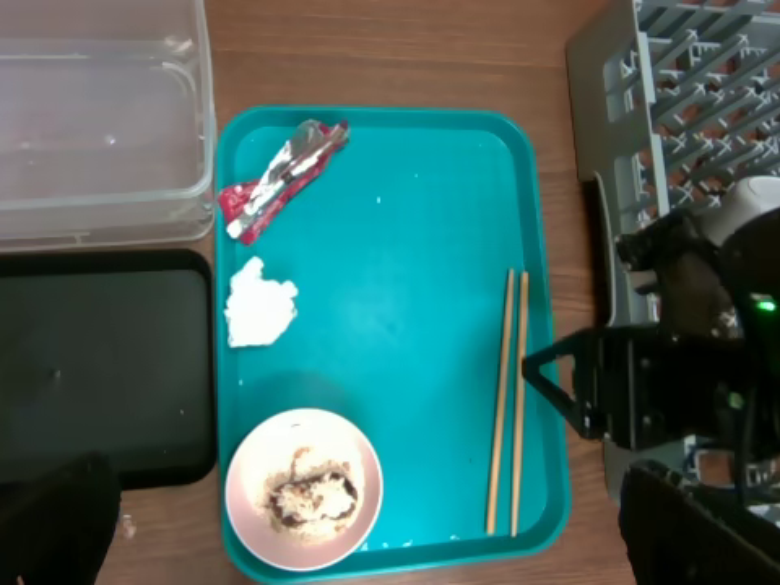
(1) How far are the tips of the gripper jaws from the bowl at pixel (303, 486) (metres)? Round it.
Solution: The bowl at pixel (303, 486) is 0.35 m away.
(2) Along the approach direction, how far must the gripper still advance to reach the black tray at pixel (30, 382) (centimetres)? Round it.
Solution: 28 cm in the pointing direction.
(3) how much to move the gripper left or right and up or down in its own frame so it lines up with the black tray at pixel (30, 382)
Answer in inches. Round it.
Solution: It's 11 in left and 7 in down in the gripper's frame.
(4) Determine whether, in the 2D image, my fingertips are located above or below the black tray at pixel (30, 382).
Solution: In the 2D image, the fingertips are below the black tray at pixel (30, 382).
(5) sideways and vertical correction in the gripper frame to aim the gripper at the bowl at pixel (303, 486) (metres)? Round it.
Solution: The alignment correction needed for the bowl at pixel (303, 486) in the gripper's own frame is 0.05 m left and 0.25 m down.
